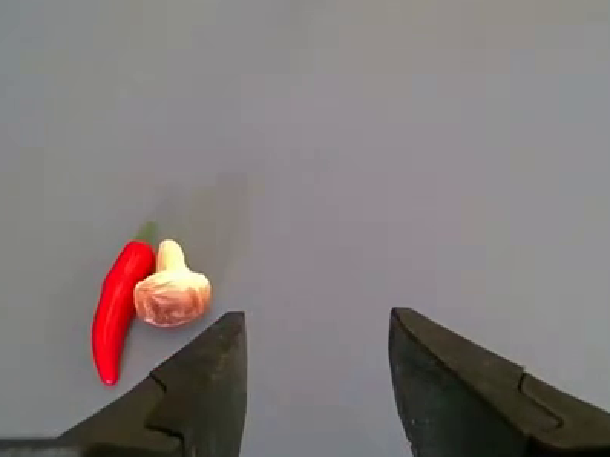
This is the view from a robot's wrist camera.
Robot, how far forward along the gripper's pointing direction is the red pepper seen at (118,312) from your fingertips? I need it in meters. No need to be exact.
0.07 meters
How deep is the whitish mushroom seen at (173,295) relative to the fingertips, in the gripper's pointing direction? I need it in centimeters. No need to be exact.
6 centimeters
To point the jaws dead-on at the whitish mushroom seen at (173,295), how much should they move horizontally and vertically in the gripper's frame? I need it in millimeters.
43 millimeters to the left, 22 millimeters down
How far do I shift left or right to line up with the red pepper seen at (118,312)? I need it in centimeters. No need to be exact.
7 centimeters to the left
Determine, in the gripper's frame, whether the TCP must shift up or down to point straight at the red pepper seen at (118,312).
down
